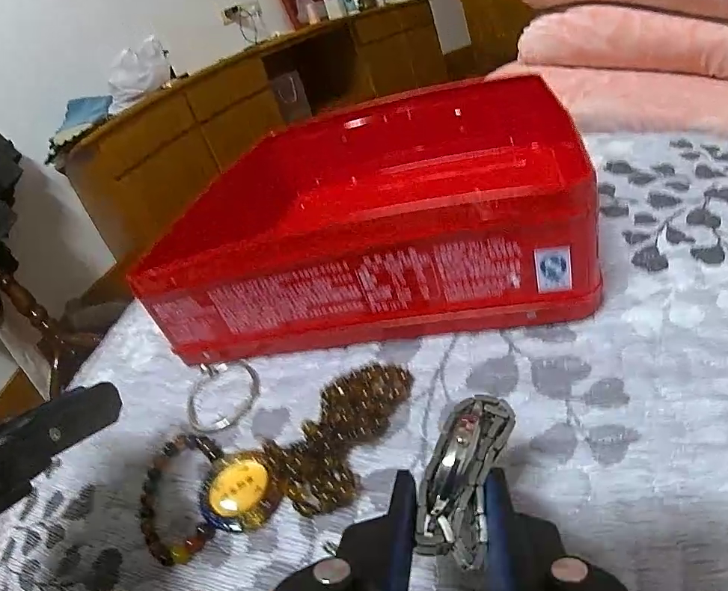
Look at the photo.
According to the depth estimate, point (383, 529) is 0.09 m from the camera.
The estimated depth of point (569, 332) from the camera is 0.19 m.
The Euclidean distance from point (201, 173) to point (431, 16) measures 1.78 m.
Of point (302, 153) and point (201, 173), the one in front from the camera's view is point (302, 153).
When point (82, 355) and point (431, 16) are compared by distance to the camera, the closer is point (82, 355).
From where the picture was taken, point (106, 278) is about 1.78 m away.
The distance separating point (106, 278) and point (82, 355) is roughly 0.47 m.
